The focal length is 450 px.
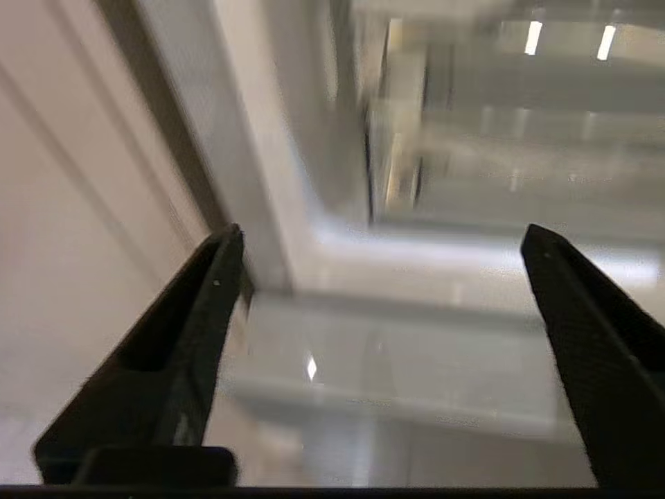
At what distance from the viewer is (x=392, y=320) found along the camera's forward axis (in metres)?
0.262

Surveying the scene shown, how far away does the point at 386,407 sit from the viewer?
0.775 feet

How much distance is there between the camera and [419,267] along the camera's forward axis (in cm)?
24.3

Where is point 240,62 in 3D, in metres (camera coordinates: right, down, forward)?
(-0.035, -0.070, 0.166)

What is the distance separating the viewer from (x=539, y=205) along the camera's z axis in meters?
0.224

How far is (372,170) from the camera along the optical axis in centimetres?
22.1

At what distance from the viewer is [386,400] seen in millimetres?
238

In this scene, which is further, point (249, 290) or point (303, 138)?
point (249, 290)

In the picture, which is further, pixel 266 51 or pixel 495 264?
pixel 495 264

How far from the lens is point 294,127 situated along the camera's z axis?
0.647ft

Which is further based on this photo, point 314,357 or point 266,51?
point 314,357

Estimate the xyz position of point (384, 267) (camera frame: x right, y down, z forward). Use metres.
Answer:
(0.028, 0.009, 0.247)

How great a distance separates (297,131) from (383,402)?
0.146m

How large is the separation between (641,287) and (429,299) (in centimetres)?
11.1

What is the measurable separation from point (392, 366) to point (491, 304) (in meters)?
0.066

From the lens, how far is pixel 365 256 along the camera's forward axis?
0.246 meters

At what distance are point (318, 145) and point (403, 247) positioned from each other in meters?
0.072

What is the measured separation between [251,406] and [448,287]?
12.9cm

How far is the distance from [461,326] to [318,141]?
13.4 centimetres

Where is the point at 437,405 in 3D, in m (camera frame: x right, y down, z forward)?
(0.056, 0.083, 0.236)

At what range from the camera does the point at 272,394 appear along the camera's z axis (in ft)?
0.809
